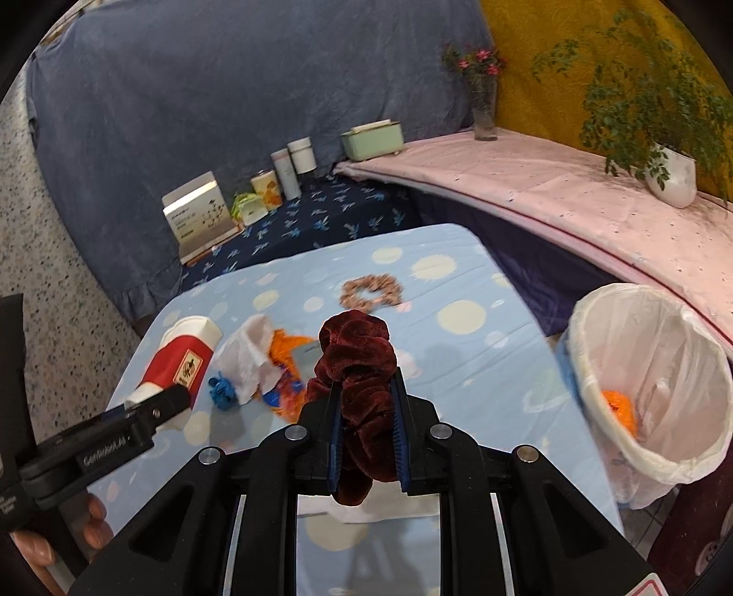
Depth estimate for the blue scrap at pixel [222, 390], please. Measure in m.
around 0.272 metres
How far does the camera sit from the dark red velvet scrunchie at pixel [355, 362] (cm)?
around 11.1 centimetres
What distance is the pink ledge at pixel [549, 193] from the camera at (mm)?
around 430 millimetres
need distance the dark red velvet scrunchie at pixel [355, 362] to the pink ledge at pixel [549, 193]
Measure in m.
around 0.532 metres
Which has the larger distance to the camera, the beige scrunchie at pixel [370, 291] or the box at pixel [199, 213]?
the box
